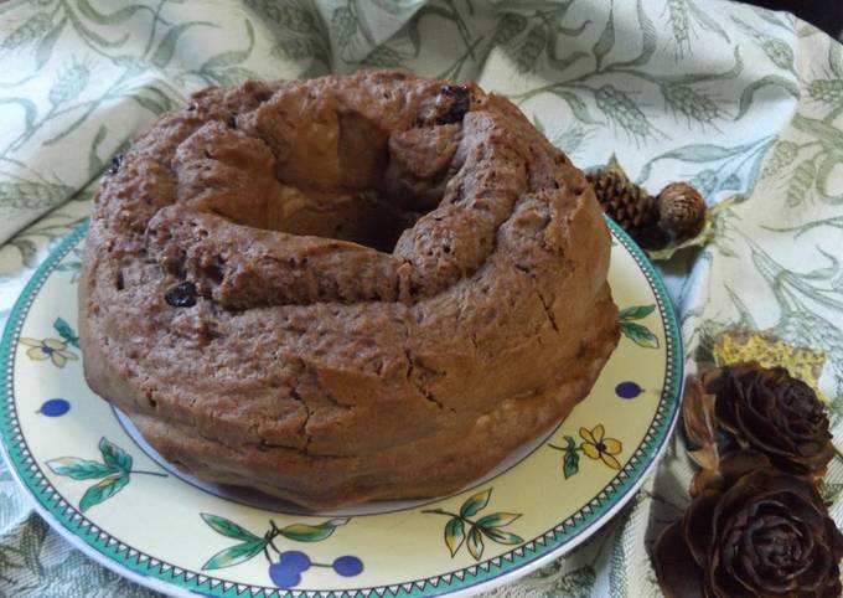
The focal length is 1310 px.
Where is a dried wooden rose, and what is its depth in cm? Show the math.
Position in the image: (756, 419)
Opposite edges: (683, 405), (831, 437)
Size in pixels = √((831 - 683)² + (437 - 405)²) = 151 px
Real size ≈ 6.3 cm
Distance = focal length · real size / size in pixels = 1310 · 6.3 / 151 = 54.7 cm
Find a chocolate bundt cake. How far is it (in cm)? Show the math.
Position in the image: (344, 287)
Opposite edges: (79, 290), (604, 279)
Size in pixels = √((604 - 79)² + (290 - 279)²) = 525 px
Real size ≈ 20.2 cm
Distance = focal length · real size / size in pixels = 1310 · 20.2 / 525 = 50.4 cm
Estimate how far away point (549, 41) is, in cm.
76.4
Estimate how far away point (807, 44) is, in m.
0.746
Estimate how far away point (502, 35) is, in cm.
77.4
